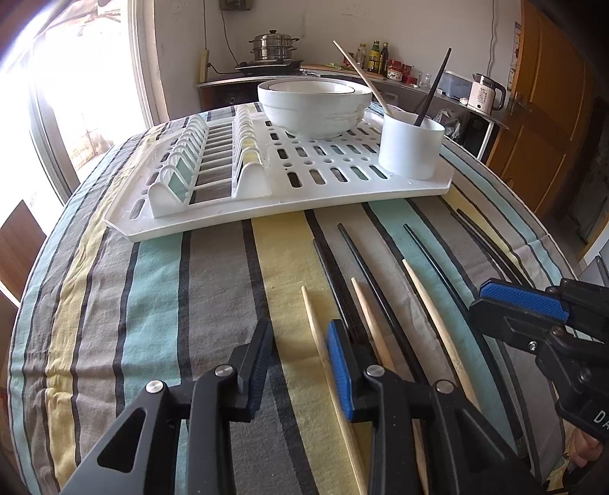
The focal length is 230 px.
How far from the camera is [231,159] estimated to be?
0.246 m

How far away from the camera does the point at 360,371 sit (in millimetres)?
80

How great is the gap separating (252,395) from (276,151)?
26.1 cm

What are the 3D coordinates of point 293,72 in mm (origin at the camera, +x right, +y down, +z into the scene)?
(-47, -1050, 946)

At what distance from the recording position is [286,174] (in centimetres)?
22.0

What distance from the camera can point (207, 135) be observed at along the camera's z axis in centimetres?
30.5

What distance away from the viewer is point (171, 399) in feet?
0.207

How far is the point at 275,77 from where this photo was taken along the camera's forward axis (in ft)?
3.052

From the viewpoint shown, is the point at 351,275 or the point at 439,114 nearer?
the point at 351,275

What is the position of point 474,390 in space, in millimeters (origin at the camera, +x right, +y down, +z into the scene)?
(109, 78, 102)

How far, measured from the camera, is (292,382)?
0.112m

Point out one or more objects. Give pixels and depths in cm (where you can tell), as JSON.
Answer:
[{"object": "striped tablecloth", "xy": [159, 289], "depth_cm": 14.3}, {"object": "white cup", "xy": [410, 146], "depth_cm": 19.1}, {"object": "steamer pot", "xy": [272, 47]}, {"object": "white drying rack", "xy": [327, 179], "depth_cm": 21.4}]

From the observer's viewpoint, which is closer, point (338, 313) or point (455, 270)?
point (338, 313)

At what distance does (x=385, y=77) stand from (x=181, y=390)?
1.702 m

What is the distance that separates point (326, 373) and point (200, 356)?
0.071 m

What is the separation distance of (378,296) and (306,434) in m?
0.093

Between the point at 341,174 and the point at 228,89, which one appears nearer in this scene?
the point at 341,174

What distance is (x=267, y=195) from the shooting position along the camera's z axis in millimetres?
194
